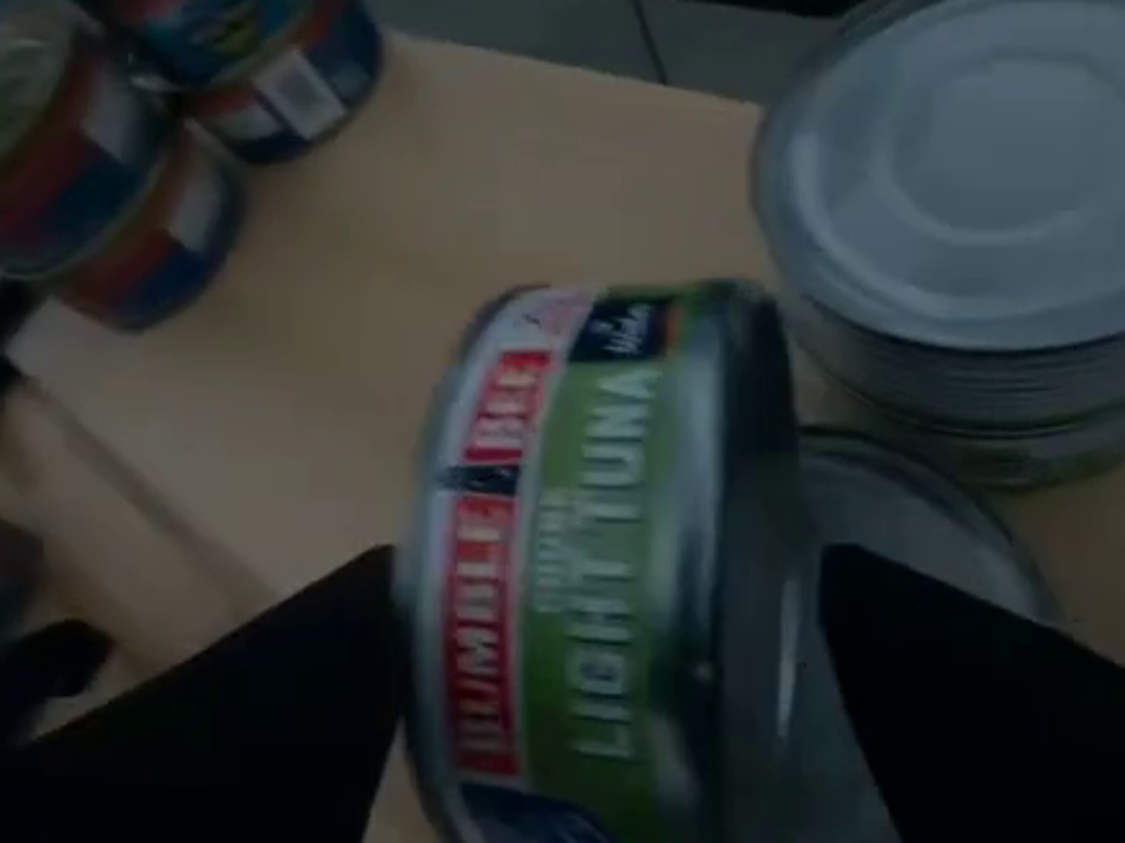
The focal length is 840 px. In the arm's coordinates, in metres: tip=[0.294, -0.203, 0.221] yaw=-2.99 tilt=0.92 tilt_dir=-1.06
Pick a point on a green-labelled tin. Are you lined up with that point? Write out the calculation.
Green-labelled tin: pixel (592, 582)
Where the gripper would land if lowered straight down: (625, 573)
Error right in the picture ≈ 0.005 m, ignoring height (the point only appears left of the landing spot because of the viewpoint)
Error up in the picture ≈ -0.009 m
Picture right, in the arm's axes = (cos(yaw), sin(yaw)) = (cos(-2.99), sin(-2.99)) = (-0.989, -0.151)
Picture up, in the arm's axes = (-sin(yaw), cos(yaw)) = (0.151, -0.989)
Move = error right × picture right + error up × picture up = 0.005 × (-0.989, -0.151) + (-0.009) × (0.151, -0.989) = (-0.006, 0.008) m
New position = tip + move = (0.294, -0.203) + (-0.006, 0.008) = (0.288, -0.195) m
Distance to move = √((-0.006)² + 0.008²) = 0.010 m
Lined up (within 0.02 m)? 0.010 < 0.02, so yes
